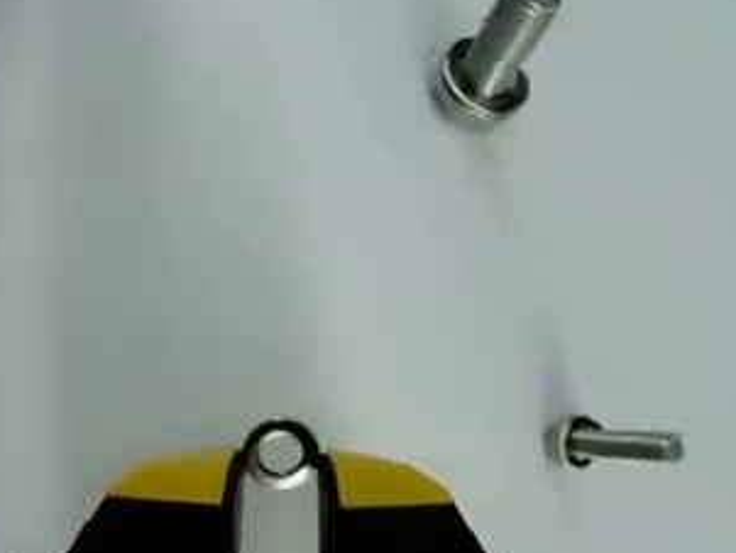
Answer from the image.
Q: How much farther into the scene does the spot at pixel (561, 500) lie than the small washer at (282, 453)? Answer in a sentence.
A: The depth gap between the small washer at (282, 453) and the farther spot at pixel (561, 500) is 1.4 inches.
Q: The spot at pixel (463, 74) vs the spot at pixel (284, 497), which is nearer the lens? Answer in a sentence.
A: Of the two, the spot at pixel (463, 74) and the spot at pixel (284, 497), the one nearest the camera is the spot at pixel (284, 497).
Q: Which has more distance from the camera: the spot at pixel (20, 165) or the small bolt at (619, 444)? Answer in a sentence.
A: Of the small bolt at (619, 444) and the spot at pixel (20, 165), the one sitting further away is the spot at pixel (20, 165).
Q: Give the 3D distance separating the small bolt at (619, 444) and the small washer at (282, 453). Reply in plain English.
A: Straight-line distance, the small bolt at (619, 444) to the small washer at (282, 453): 4.0 inches.
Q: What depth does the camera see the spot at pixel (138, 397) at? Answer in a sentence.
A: Measured from the camera, the spot at pixel (138, 397) is 6.1 inches away.
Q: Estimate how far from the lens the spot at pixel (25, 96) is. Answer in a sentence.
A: The spot at pixel (25, 96) is at a depth of 6.7 inches.
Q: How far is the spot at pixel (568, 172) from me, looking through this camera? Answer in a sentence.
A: The spot at pixel (568, 172) is at a depth of 8.0 inches.
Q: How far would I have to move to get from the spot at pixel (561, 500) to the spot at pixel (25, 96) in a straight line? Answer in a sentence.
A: Between the spot at pixel (561, 500) and the spot at pixel (25, 96), the distance is 10.5 inches.
